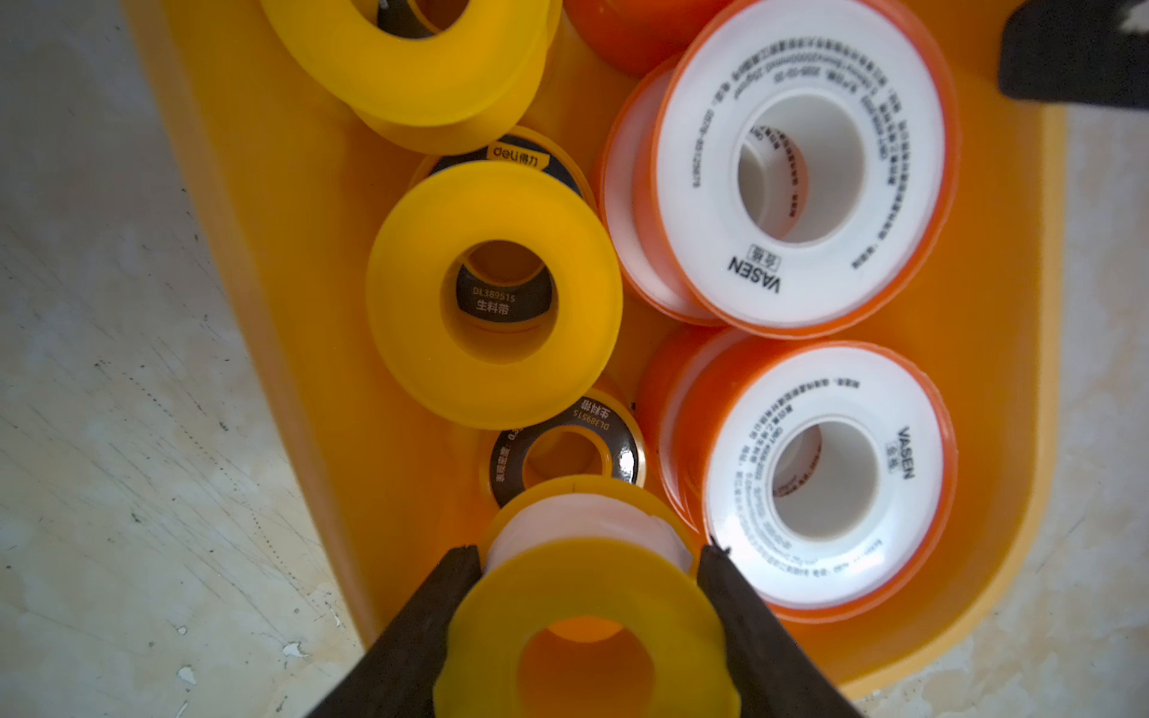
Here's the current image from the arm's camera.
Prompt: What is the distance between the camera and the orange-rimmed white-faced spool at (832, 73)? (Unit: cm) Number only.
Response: 9

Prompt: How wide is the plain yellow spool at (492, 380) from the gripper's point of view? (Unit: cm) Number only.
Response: 6

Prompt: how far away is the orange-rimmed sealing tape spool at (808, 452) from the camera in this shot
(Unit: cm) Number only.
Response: 12

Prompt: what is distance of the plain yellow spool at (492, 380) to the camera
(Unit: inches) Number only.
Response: 4

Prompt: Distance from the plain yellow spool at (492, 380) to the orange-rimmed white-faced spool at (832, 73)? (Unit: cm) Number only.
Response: 10

